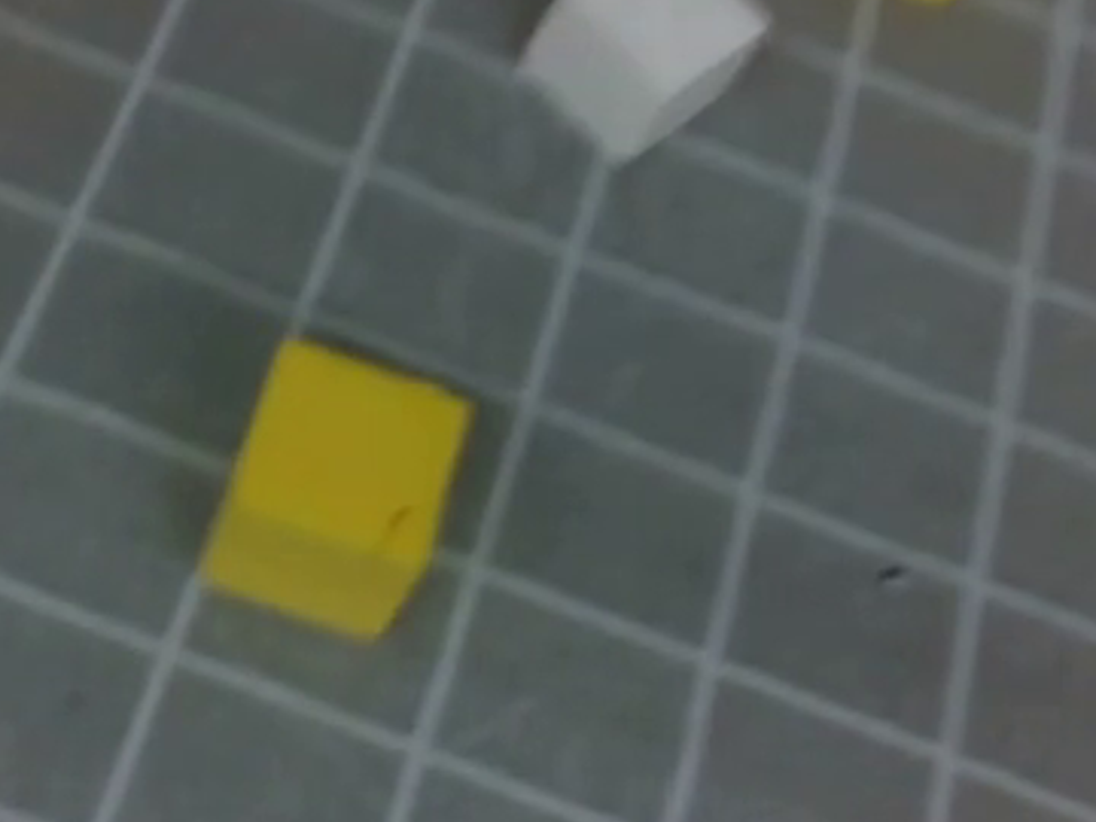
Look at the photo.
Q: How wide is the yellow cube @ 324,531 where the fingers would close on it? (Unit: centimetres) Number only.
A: 4
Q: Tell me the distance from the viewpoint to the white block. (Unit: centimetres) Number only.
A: 38
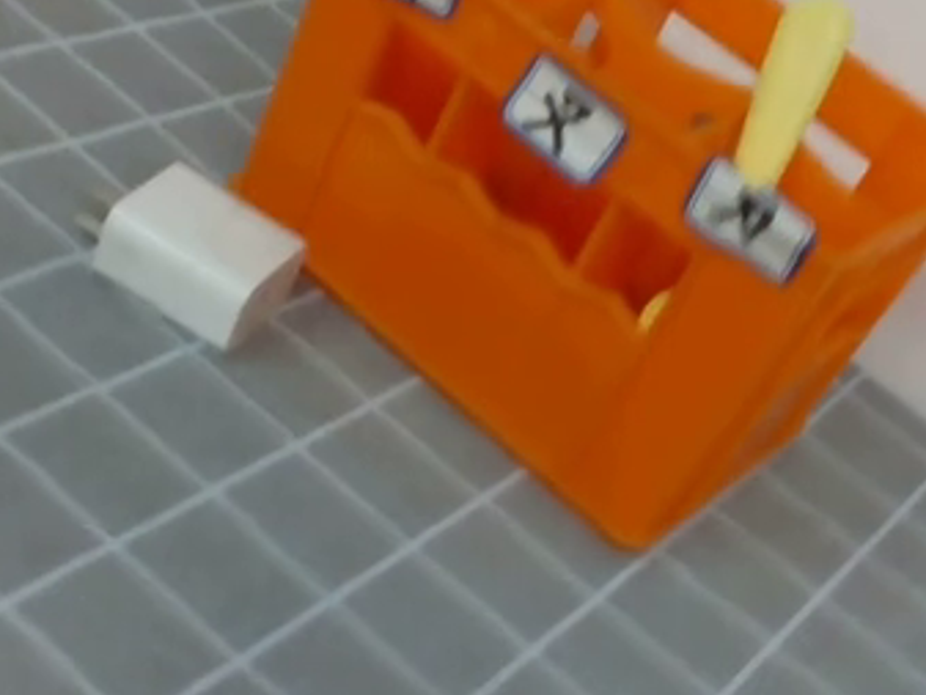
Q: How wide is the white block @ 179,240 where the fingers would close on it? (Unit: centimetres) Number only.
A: 4
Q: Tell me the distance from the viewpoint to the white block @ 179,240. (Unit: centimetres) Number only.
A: 50
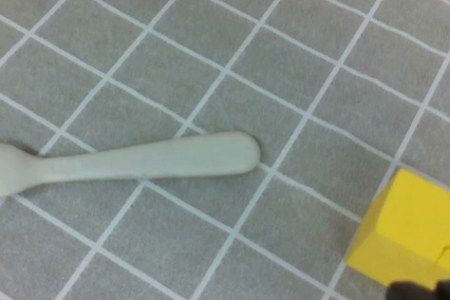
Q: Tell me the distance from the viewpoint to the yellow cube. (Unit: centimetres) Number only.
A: 26
